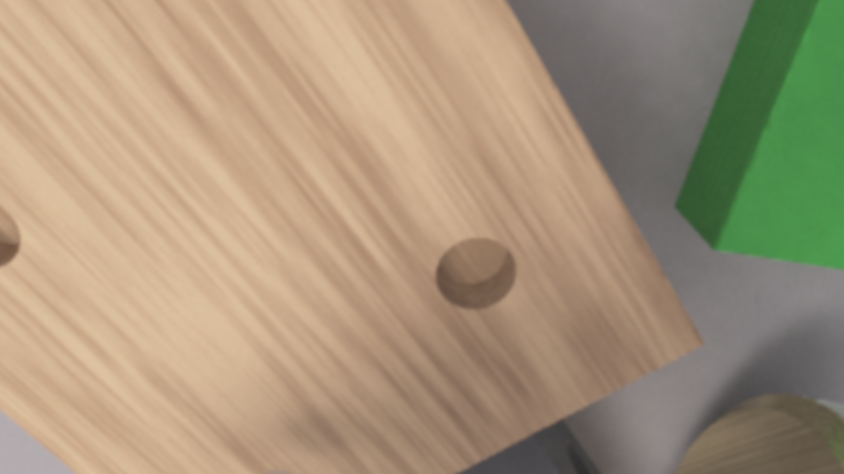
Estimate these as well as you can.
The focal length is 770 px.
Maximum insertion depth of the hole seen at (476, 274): 1 cm
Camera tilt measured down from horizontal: 66°
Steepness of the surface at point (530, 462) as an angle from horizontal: 0°
